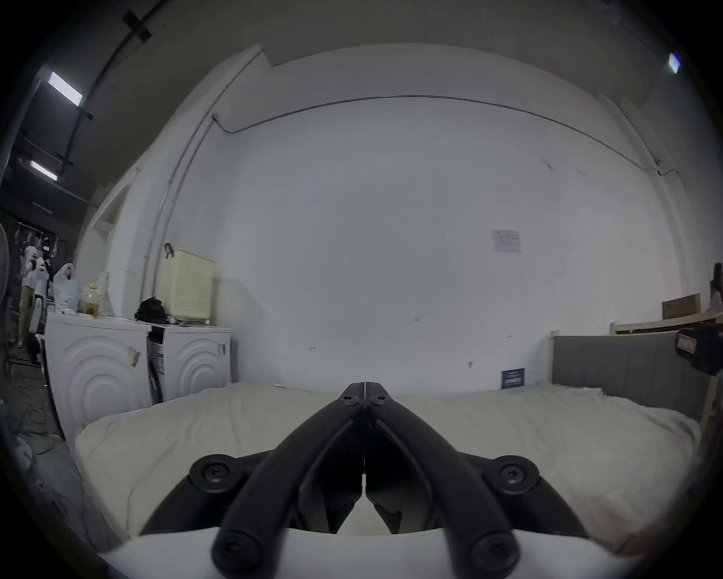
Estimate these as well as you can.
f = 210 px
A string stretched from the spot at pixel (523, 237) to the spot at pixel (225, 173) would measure 2.82 m.
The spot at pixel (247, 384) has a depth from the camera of 1.11 m.
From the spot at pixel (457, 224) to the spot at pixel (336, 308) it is 0.98 m.
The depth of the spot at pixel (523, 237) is 1.22 m.
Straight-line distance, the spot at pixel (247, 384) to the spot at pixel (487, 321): 1.52 m.
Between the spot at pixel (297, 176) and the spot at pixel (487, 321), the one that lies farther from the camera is the spot at pixel (297, 176).
